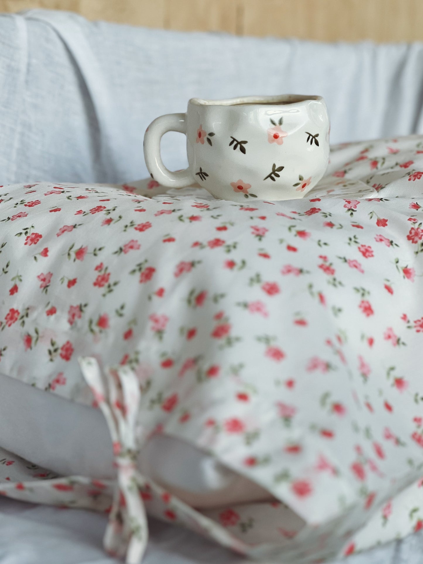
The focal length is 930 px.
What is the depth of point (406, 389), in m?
0.524
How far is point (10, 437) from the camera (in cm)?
55.6
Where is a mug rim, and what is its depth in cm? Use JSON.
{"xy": [258, 100], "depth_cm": 63.5}
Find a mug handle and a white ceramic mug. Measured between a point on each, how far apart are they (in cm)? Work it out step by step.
Mug handle: at (155, 150), depth: about 64.0 cm
White ceramic mug: at (247, 146), depth: about 58.9 cm
Difference across the image: about 6.2 cm
Depth difference = 64.0 - 58.9 = 5.1 cm
Straight-line distance = sqrt(difference across the image^2 + depth difference^2) = sqrt(6.2^2 + 5.1^2) = 8.0 cm
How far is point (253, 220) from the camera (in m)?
0.535
